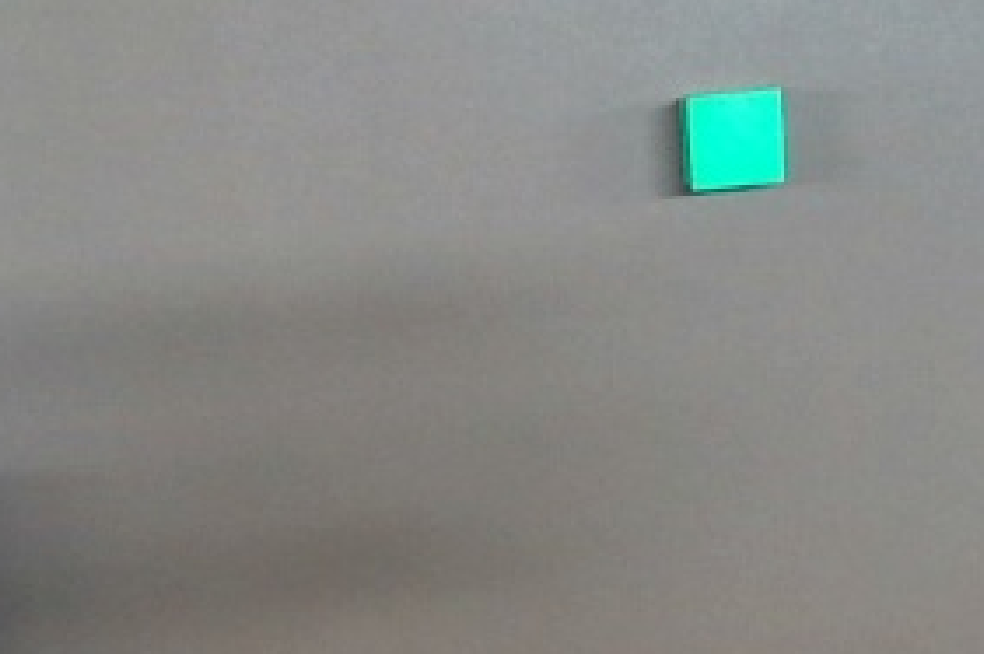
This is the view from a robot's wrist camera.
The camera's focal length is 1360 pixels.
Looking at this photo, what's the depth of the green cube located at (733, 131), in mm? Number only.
512
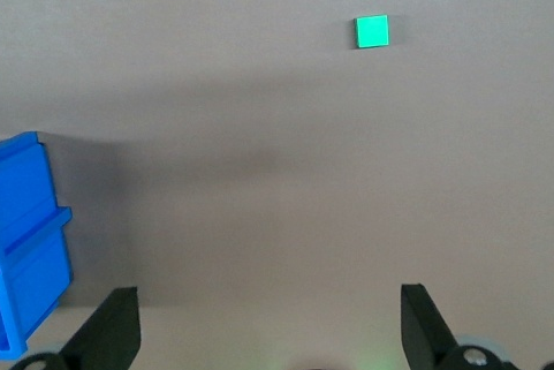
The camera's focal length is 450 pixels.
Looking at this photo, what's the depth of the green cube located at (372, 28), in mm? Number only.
529
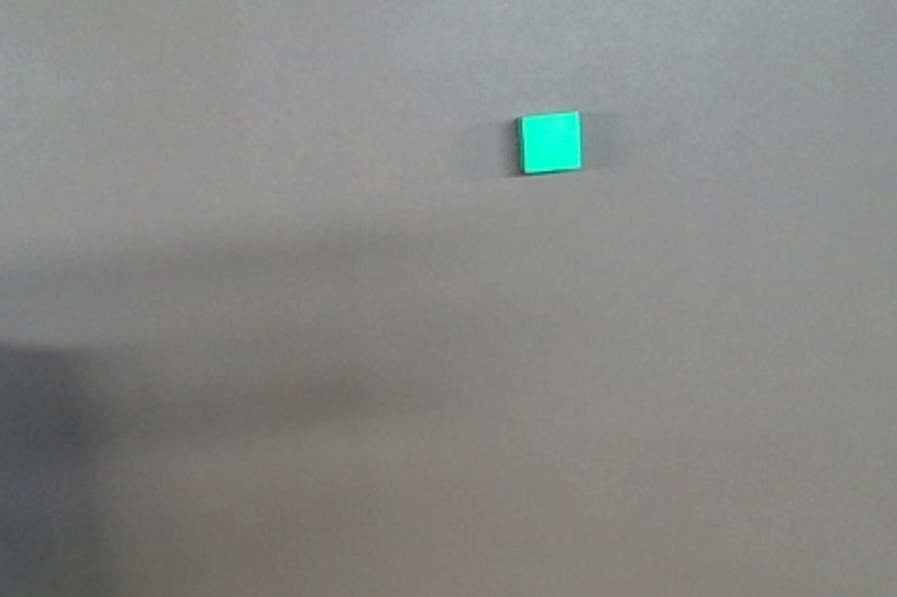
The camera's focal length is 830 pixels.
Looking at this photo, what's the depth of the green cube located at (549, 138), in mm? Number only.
519
